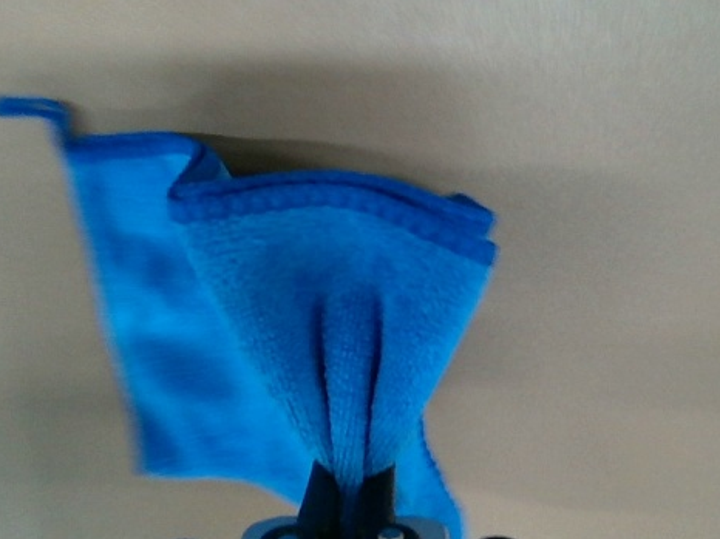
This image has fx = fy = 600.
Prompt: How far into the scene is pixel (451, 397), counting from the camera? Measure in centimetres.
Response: 22.2 centimetres

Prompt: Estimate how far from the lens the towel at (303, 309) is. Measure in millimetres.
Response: 151 millimetres

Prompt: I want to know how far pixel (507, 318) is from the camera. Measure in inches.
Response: 8.2 inches

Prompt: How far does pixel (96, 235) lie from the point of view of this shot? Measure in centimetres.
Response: 19.7 centimetres

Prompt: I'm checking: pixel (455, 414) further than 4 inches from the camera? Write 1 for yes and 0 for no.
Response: 1

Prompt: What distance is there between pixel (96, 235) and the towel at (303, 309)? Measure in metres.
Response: 0.087 metres

